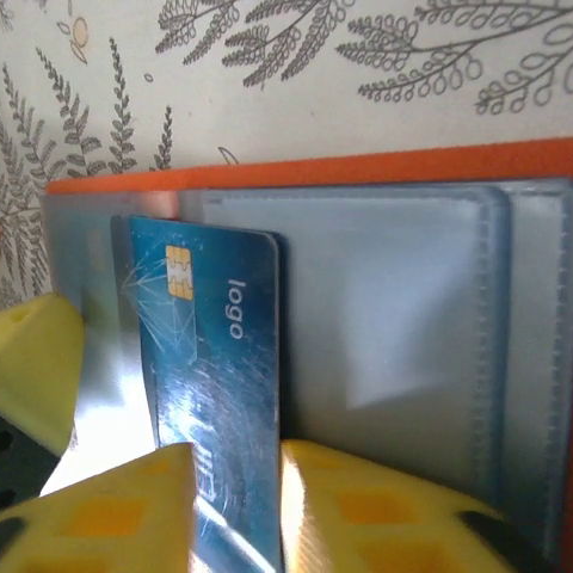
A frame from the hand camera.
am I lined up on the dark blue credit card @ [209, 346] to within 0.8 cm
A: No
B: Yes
A: No
